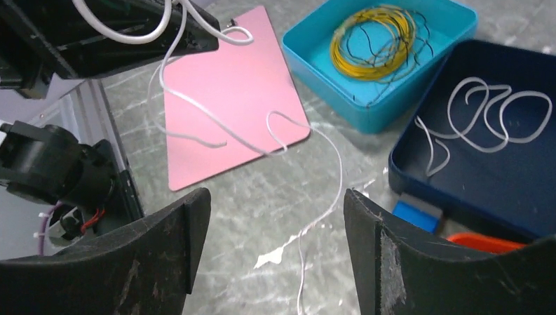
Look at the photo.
the spot at (x=14, y=116) depth estimate: 616 mm
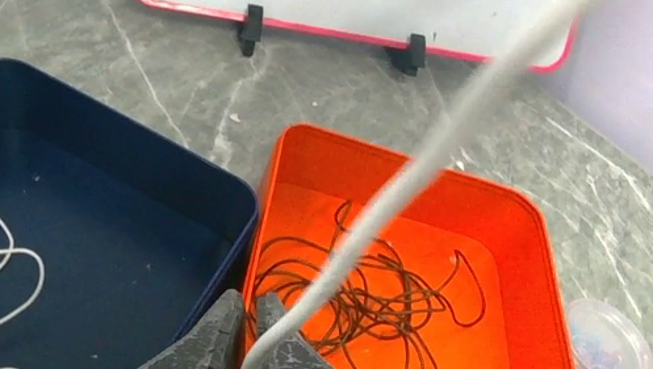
the spot at (x=80, y=62) depth estimate: 424 mm
